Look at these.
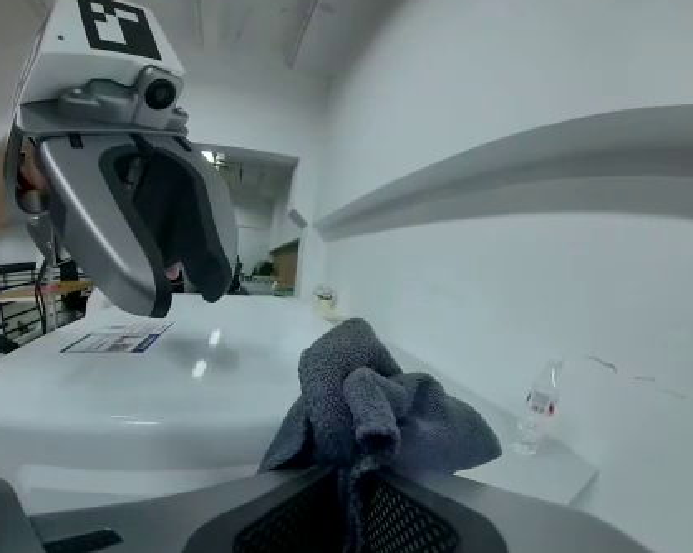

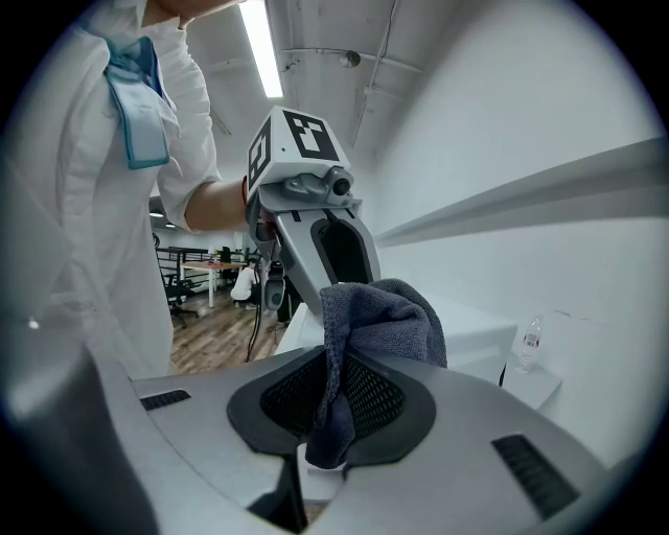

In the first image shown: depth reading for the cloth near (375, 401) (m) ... 0.090
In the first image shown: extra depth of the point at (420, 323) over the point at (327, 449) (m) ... 0.947
